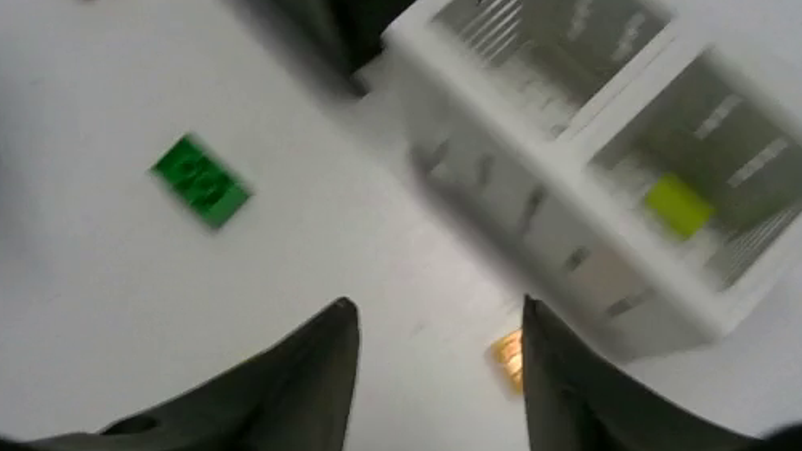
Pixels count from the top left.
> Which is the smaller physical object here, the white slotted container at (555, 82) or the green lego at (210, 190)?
The green lego.
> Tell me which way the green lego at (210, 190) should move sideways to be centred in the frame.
Right.
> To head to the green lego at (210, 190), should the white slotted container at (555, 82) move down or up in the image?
Down.
